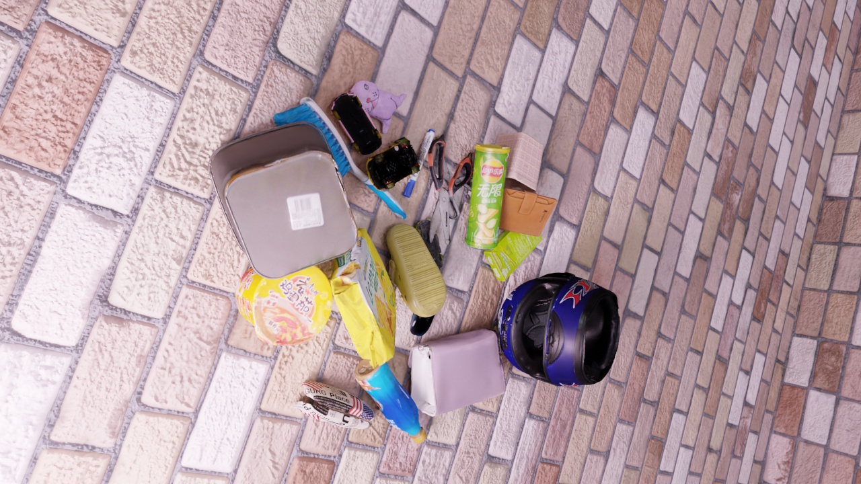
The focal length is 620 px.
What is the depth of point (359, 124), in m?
1.094
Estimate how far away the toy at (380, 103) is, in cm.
113.7
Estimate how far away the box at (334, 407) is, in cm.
112.5
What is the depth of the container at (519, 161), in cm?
135.2
